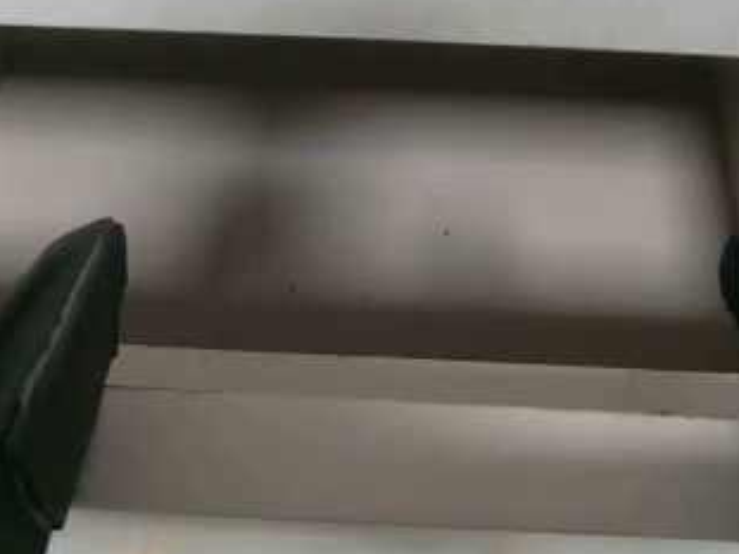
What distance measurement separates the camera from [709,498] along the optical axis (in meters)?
0.124

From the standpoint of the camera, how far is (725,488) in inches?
4.86

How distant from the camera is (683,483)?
0.126 metres

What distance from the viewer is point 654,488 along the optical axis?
0.128 m
